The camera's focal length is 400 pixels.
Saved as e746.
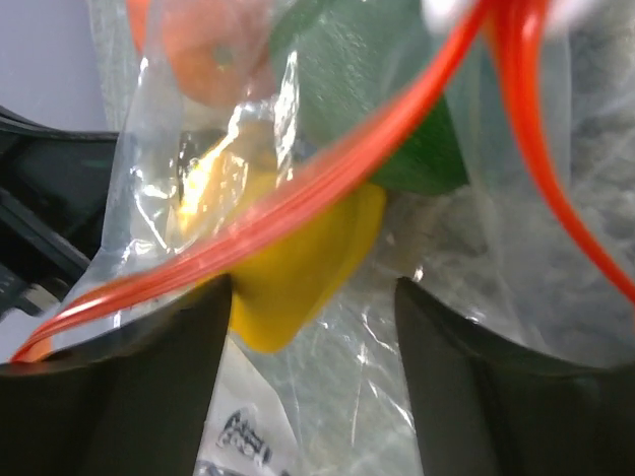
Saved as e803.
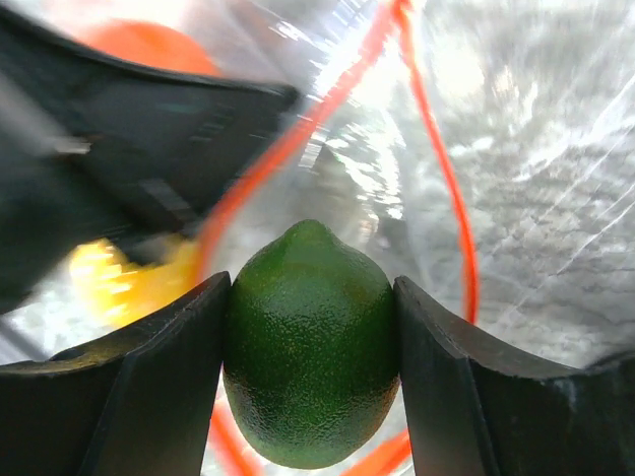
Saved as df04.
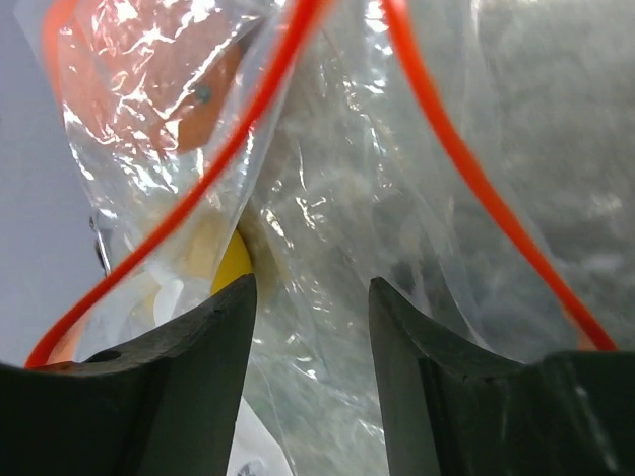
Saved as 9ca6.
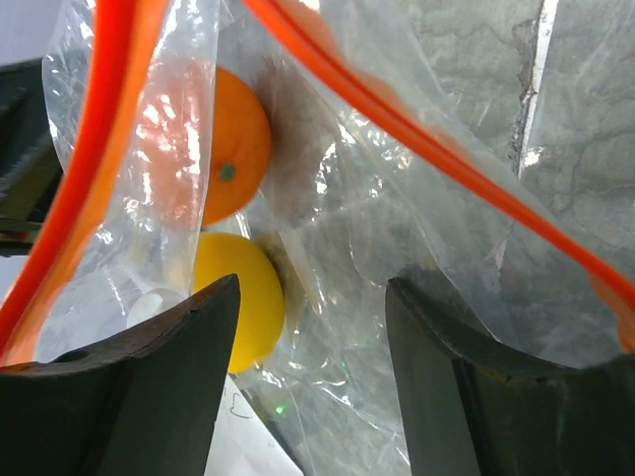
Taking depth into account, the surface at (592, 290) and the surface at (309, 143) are 4.6 inches apart.
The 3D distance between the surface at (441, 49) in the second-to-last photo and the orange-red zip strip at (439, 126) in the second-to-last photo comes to 0.8 inches.
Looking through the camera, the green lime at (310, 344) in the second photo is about 4.5 inches away.
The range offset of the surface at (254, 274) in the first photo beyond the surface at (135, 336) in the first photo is 1.9 inches.
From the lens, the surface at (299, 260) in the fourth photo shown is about 8.7 inches away.
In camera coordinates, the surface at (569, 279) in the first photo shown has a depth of 4.8 inches.
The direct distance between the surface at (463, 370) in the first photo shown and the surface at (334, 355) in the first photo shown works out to 6.8 inches.
